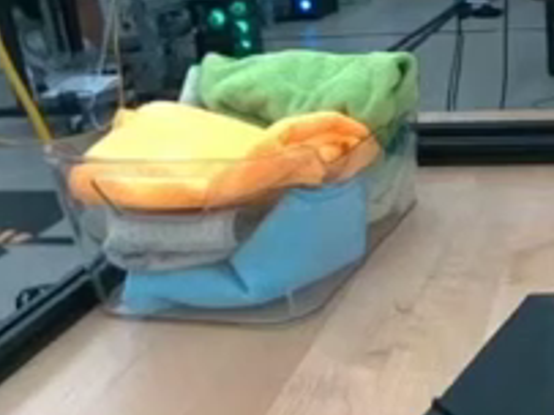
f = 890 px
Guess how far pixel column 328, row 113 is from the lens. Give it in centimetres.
approximately 57.6 cm
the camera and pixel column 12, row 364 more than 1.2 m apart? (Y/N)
N
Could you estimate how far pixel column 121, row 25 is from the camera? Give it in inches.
approximately 192.1 in
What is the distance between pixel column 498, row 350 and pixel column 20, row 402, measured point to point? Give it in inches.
approximately 18.1 in
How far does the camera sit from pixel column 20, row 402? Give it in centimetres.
approximately 51.2 cm
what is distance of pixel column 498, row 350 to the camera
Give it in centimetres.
approximately 8.6 cm
